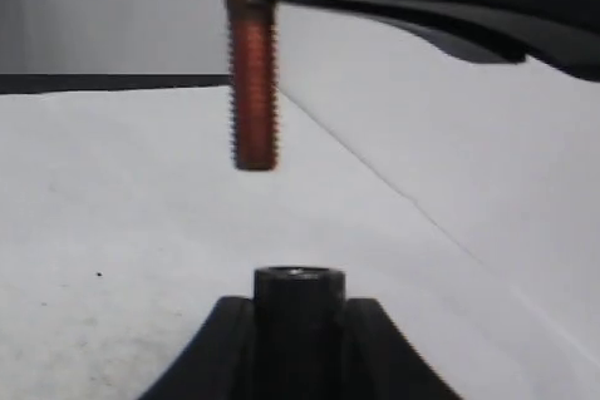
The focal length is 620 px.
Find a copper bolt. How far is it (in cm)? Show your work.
Position in the image: (252, 89)
Opposite edges: (252, 7), (256, 170)
Size in the image = sqrt((256 - 252)^2 + (170 - 7)^2) = 163 px
True size ≈ 2.9 cm
Distance = focal length * true size / size in the image = 620 * 2.9 / 163 = 11.0 cm
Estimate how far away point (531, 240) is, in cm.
75.6
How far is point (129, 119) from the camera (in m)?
0.663
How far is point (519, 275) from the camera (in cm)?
77.3
